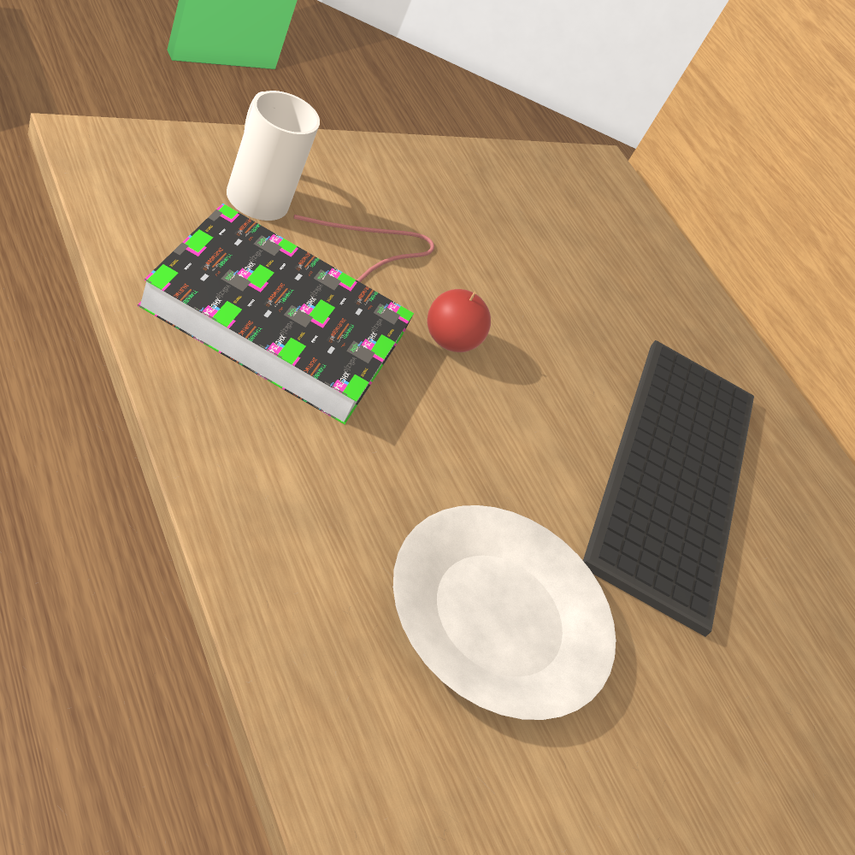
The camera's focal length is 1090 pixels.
Prompt: Estimate depth: the mug located at (272, 155). Use centimeters. Round it. Leave out the unit.
Response: 107

Prompt: What depth would a depth sensor at the camera report for the spot at (355, 326) in centimeters? Round it. Leave out the unit.
Response: 103

Prompt: I'm trying to figure out if the plate located at (504, 612) or the keyboard located at (673, 489) is closer to the camera. Which?
Response: plate

Prompt: How much larger is the depth of the spot at (144, 608) than that of the spot at (652, 380) in centimeters? Round it. Leave out the unit.
Response: 62

Prompt: Estimate how far the spot at (677, 501) lies from the plate located at (504, 612) in the physical scene. Use centimeters. Round it. Leave out the unit.
Response: 25

